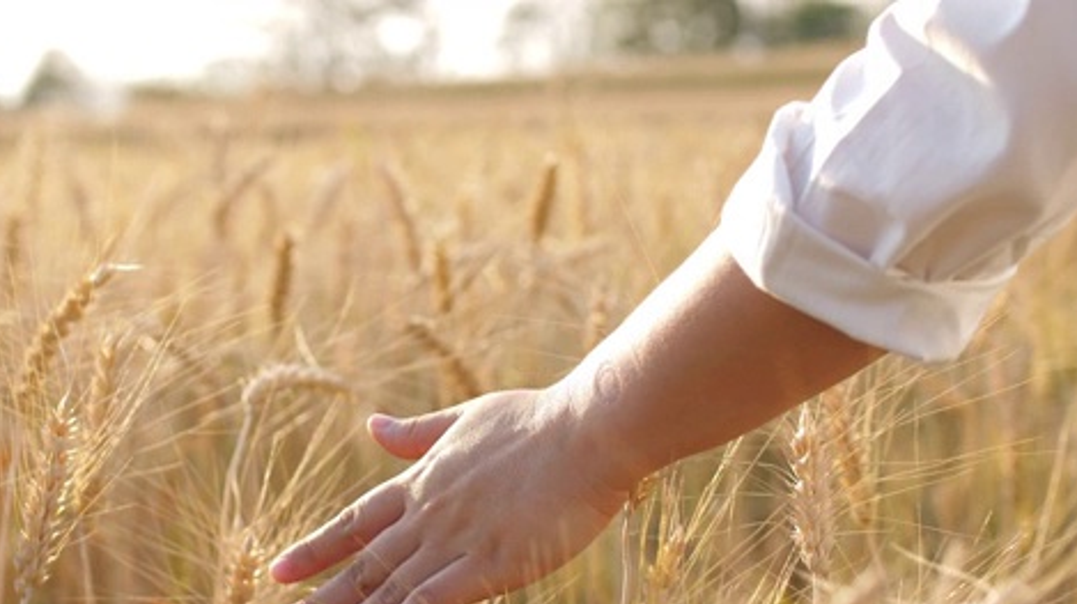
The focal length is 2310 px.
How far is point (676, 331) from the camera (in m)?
1.122
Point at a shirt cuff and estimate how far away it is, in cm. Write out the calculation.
Location: (843, 272)
Endpoints: (724, 205), (967, 341)
Size in pixels = √((967 − 724)² + (341 − 205)²) = 278 px
Physical size ≈ 13.0 cm
Depth = focal length × physical size ÷ size in pixels = 2310 × 13.0 ÷ 278 = 108.0 cm
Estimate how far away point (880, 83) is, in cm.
106.4
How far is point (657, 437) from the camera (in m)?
1.133
